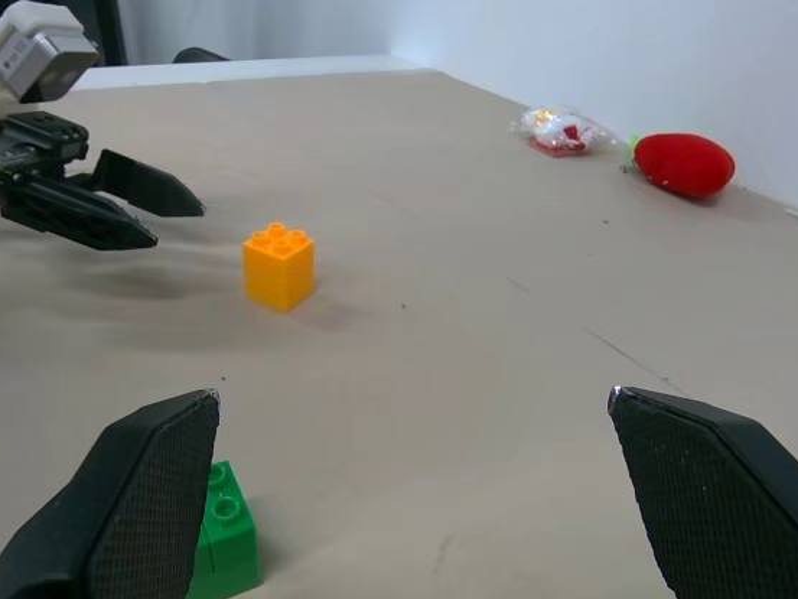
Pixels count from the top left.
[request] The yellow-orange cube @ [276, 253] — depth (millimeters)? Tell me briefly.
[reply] The distance between the lens and the yellow-orange cube @ [276, 253] is 320 millimetres.
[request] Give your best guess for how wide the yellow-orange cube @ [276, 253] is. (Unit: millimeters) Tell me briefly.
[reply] Width-wise, the yellow-orange cube @ [276, 253] comes in at 40 millimetres.
